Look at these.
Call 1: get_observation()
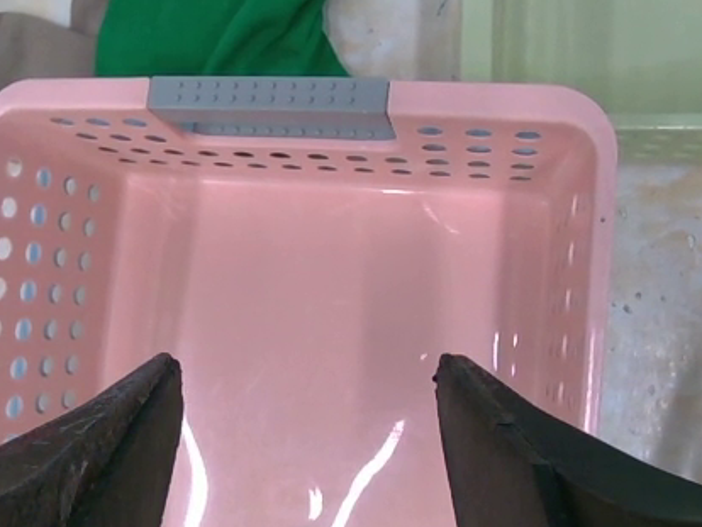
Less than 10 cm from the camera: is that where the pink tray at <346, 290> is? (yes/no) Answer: no
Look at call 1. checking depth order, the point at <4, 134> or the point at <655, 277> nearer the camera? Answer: point at <4, 134>
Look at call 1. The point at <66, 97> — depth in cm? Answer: 22.2
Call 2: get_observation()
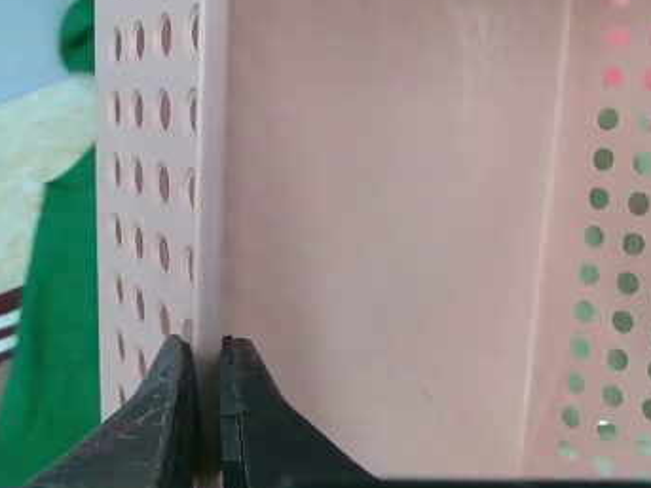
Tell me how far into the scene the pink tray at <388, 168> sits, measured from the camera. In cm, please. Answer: 26.6
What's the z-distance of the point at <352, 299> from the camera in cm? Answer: 26.3
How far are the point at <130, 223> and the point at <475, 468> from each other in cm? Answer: 19.7
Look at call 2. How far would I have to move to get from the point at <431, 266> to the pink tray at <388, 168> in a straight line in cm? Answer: 4.2
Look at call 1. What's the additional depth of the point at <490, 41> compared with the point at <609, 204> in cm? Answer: 4.6
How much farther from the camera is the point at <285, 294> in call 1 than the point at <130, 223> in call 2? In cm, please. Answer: 12.0
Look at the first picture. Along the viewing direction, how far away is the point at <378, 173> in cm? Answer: 26.2
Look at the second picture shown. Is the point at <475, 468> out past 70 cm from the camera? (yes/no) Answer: no
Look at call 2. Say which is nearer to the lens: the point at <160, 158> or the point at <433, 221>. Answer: point at <160, 158>
